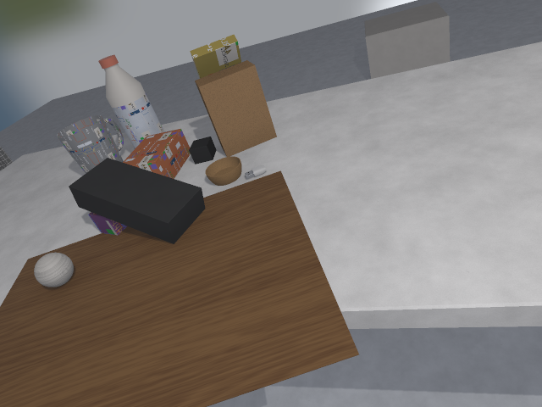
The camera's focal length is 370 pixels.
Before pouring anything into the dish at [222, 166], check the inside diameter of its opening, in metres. 0.055
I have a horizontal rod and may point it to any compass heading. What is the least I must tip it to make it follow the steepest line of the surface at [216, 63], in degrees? 55
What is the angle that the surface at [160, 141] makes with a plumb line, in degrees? 90
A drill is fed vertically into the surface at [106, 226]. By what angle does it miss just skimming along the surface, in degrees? 0
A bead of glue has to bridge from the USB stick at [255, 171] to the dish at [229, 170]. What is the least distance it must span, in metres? 0.008
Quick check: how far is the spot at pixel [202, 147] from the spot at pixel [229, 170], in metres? 0.079
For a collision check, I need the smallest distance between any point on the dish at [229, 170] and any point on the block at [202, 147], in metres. 0.053
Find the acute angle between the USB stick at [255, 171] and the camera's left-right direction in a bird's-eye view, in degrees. 16
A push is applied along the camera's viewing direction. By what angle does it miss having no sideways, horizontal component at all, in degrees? 57
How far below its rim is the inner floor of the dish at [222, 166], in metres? 0.016
